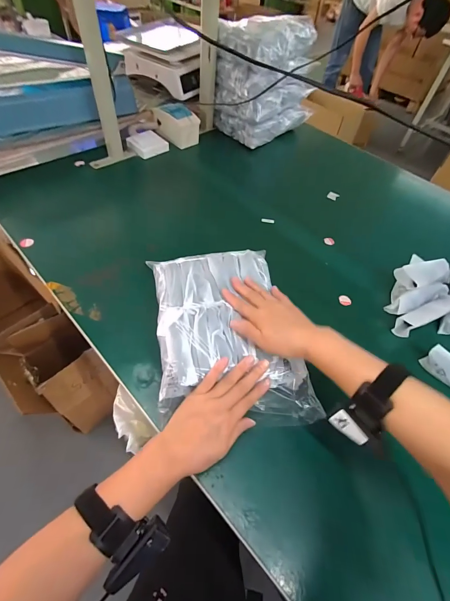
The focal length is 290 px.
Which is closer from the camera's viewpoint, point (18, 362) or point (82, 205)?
point (82, 205)

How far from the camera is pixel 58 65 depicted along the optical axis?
94.4cm

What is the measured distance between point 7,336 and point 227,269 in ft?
2.508

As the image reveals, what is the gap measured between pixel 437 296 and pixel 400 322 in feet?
0.417

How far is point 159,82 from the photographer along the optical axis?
2.838 ft

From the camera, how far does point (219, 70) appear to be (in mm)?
811

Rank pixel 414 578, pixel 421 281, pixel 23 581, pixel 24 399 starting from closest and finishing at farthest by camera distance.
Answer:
pixel 23 581, pixel 414 578, pixel 421 281, pixel 24 399

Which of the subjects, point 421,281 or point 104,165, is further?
point 104,165

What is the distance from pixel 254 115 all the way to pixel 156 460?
0.867 m

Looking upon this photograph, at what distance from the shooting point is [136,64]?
0.858m

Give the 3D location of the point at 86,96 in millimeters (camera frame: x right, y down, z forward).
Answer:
(-351, -517, 740)

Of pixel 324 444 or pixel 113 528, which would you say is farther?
pixel 324 444

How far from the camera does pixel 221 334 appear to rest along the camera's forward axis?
0.433 meters

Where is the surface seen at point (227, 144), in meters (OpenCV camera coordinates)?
(0.008, -0.474, 0.890)

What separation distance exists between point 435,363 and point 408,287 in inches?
6.01

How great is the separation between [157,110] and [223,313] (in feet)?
2.364

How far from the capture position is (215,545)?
44.8 centimetres

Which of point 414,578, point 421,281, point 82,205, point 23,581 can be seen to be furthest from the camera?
point 82,205

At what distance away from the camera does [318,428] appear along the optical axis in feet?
1.421

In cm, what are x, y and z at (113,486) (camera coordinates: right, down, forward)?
(-11.8, 19.7, 31.1)

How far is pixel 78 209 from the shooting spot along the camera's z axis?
76.0 centimetres

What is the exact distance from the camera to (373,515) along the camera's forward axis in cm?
39.0

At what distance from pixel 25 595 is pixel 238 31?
42.00 inches
